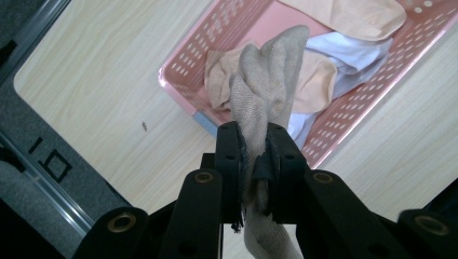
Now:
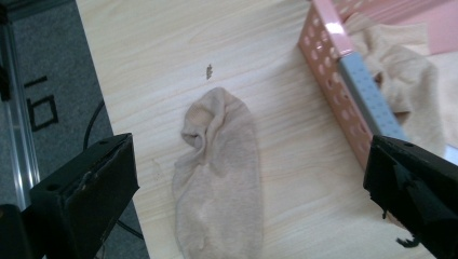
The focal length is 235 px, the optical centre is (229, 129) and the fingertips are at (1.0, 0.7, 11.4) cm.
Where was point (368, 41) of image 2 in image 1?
[222, 68]
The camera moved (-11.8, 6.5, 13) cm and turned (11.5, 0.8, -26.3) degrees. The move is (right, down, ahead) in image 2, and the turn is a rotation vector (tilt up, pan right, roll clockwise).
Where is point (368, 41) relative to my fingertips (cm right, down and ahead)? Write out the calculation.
In image 1: (222, 68)
Lens distortion: small
Corrected for the turn = (222, 68) rotated by (-11.5, -0.8, 26.3) degrees = (236, 117)
Shift in x = 236 - 368 = -132 px
Pixels from centre = 236 - 229 = 7 px
Depth = (focal length * move right - pixels from centre * move ahead) / shift = (235 * (-11.8) - 7 * 13) / (-132) = (-2773 - 91) / (-132) = -2864 / (-132) = 21.7 cm
Right of the camera ≈ 13.0 cm
Down from the camera ≈ -8.2 cm
From the fingertips = (right, down, depth) - fingertips = (13.0, -8.2, 21.7) - (1.0, 0.7, 11.4) = (12.0, -8.9, 10.3) cm
Between the fingers? no
